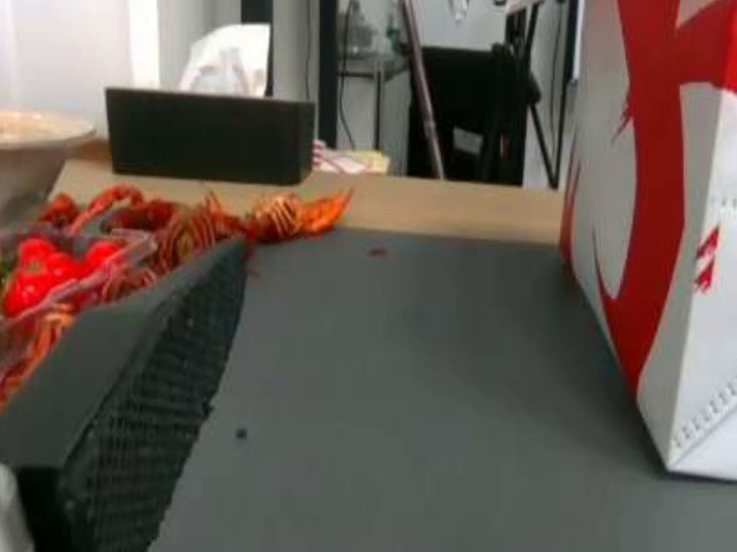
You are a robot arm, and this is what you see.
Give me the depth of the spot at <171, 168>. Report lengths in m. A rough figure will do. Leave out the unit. 0.77
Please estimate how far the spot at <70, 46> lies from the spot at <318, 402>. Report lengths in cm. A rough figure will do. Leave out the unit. 68
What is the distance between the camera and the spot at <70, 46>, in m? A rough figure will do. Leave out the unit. 0.83
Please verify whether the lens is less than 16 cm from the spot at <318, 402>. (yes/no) no
